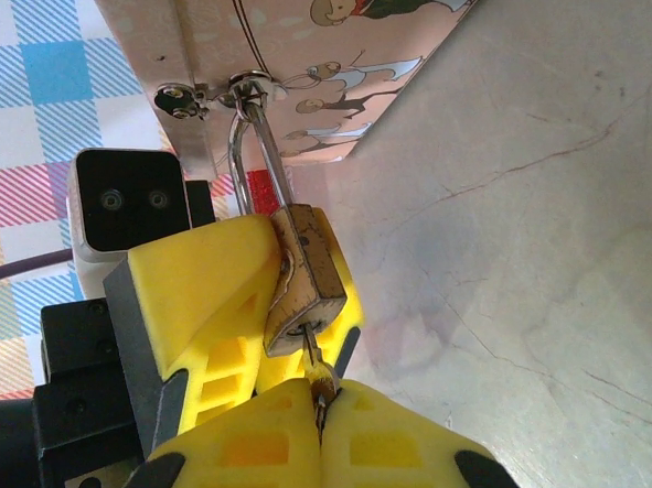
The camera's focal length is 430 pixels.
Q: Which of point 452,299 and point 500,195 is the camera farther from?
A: point 452,299
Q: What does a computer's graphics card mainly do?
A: It renders images for the display.
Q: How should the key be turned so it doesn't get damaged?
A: Keep it in line with the keyhole and turn it gently, without bending or forcing it.
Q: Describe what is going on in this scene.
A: Yellow robot-style fingers are holding a worn padlock while another pair of yellow fingers holds a key at its keyhole. The padlock's shackle is hooked through the clasp of a pink box decorated with cartoon figures. The surface around them is partly pale and marbled, and partly covered by a colourful checked cloth.
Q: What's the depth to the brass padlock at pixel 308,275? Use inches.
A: ~3.6 inches
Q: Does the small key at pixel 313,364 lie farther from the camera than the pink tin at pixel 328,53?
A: no
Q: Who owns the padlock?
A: I can't tell from the photo.
